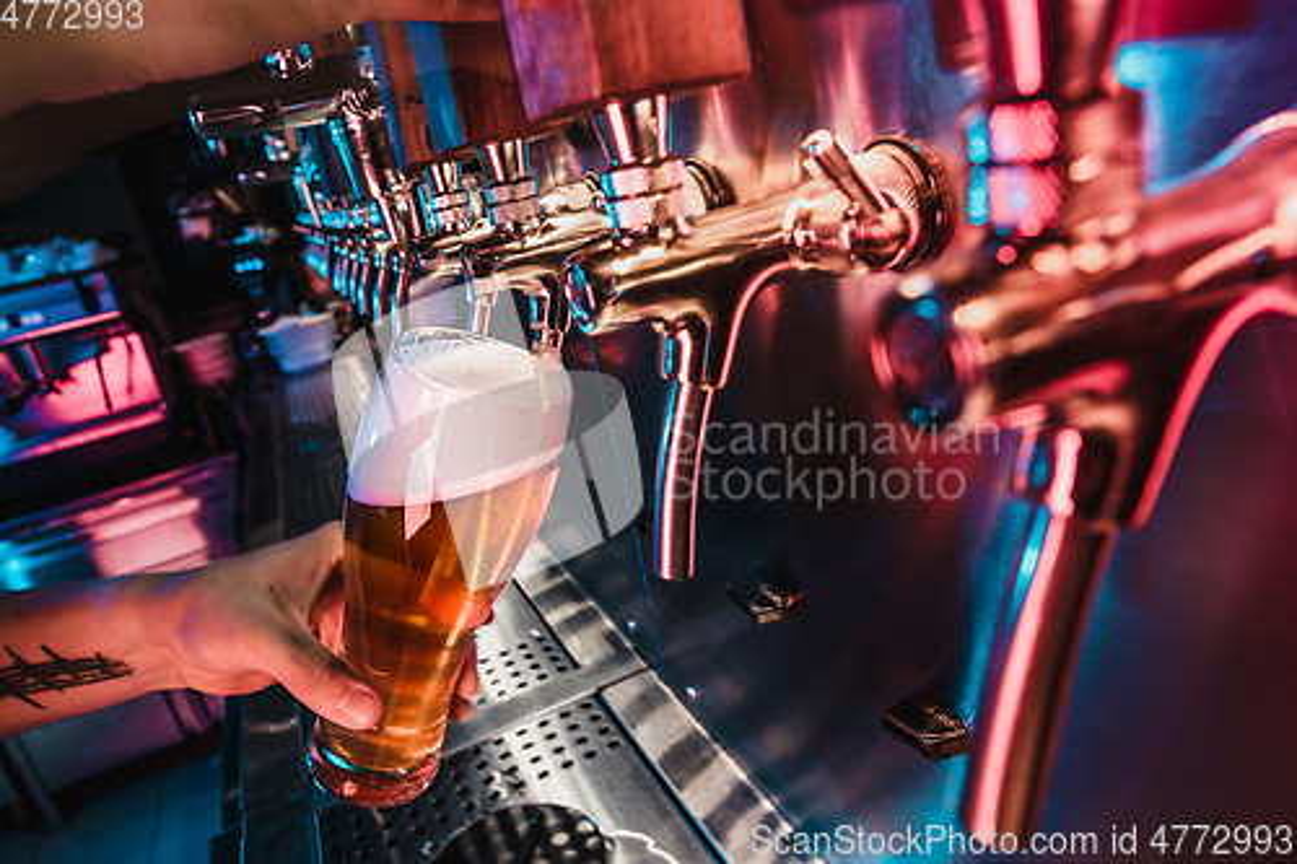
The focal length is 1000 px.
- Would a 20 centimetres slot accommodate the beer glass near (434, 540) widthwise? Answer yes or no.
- yes
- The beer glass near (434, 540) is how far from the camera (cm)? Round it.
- 42 centimetres
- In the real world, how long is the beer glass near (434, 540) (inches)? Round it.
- 8 inches
